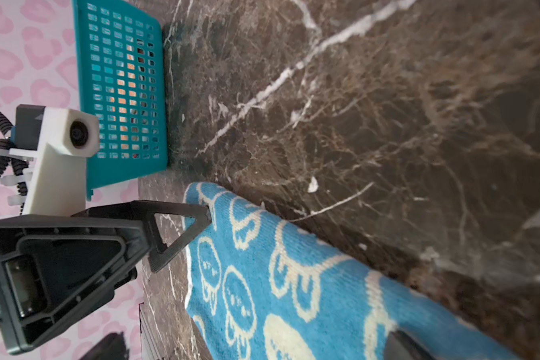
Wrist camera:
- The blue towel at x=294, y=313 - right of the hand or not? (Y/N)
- Y
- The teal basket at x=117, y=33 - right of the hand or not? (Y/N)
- N
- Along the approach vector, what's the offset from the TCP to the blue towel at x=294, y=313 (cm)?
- 3.9 centimetres
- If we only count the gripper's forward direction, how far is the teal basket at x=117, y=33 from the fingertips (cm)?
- 32.0 centimetres
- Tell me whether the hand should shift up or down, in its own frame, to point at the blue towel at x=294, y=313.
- down
